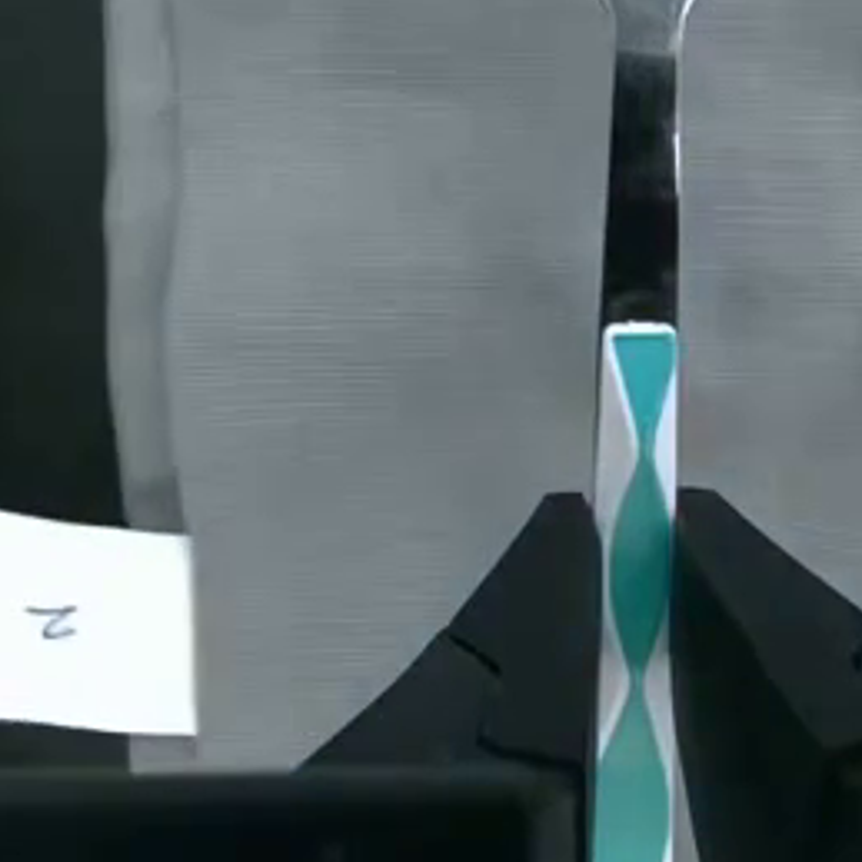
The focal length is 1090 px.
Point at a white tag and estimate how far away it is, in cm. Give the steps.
Pixel: (41, 607)
Opposite edges: (37, 720), (58, 525)
Apparent size = √((58 - 37)² + (720 - 525)²) = 196 px
Physical size ≈ 2.5 cm
Distance from the camera = focal length × physical size / apparent size = 1090 × 2.5 / 196 = 13.9 cm
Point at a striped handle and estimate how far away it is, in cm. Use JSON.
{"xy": [634, 454], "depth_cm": 11.5}
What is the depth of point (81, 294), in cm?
14.0
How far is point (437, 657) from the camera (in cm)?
7.1
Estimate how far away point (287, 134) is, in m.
0.12
